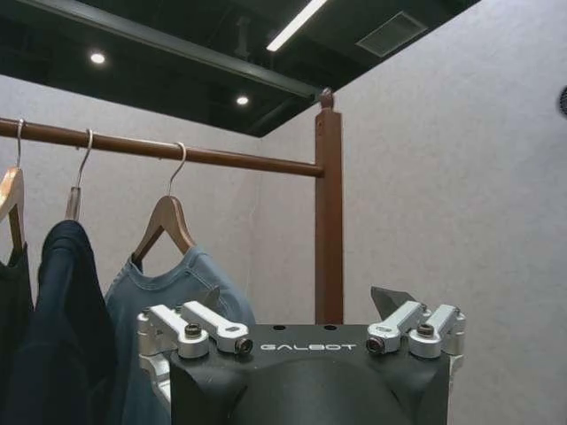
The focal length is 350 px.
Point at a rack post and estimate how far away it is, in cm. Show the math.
Location: (330, 296)
Opposite edges: (315, 206), (342, 206)
Span in pixels = 342 - 315 = 27 px
Actual span: about 4.3 cm
Distance = focal length * actual span / span in pixels = 350 * 4.3 / 27 = 55.7 cm
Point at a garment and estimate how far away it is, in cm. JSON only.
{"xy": [62, 380], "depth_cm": 25.1}
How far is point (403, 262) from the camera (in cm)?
139.0
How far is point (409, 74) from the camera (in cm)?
146.4
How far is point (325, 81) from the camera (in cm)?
460.3
